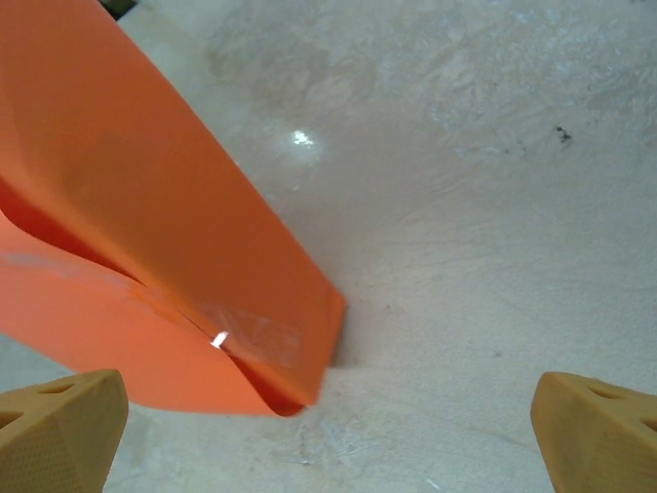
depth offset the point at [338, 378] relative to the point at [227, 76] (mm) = -137
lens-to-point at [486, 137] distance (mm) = 210
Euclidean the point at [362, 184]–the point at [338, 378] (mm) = 117
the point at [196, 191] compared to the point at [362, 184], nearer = point at [196, 191]
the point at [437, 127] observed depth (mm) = 228
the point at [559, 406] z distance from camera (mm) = 84
